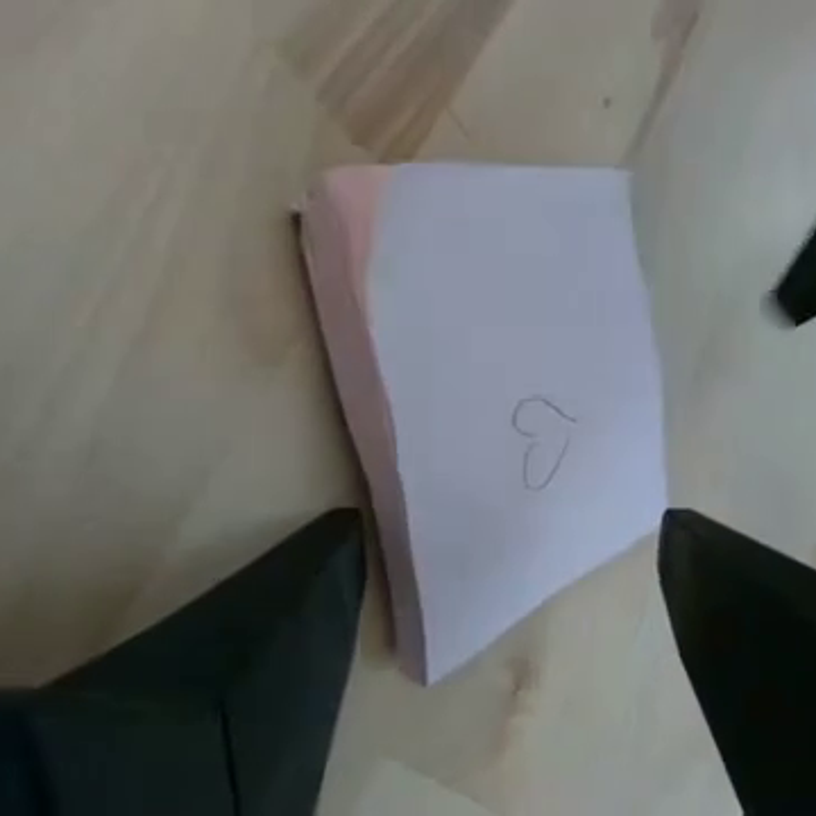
Before approaching the pink notepad at (481, 295), the arm must first move 4 mm left and 34 mm up.
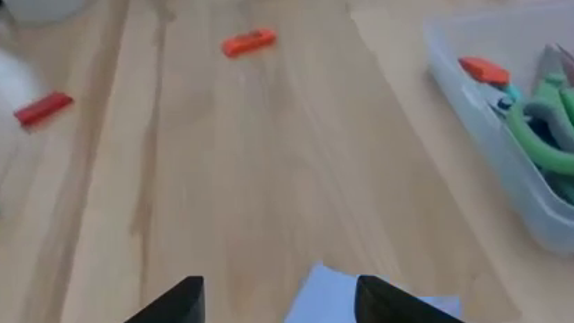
Before approaching the red eraser at (42, 108), the arm must first move 180 mm left and 7 mm up.
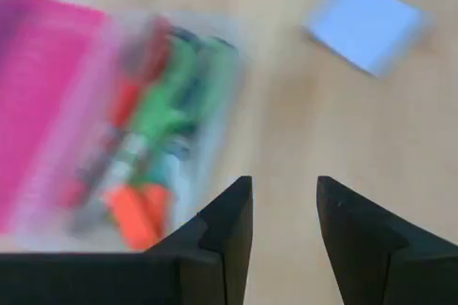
Before approaching the orange eraser at (137, 228), the arm must first move 97 mm left and 80 mm down.
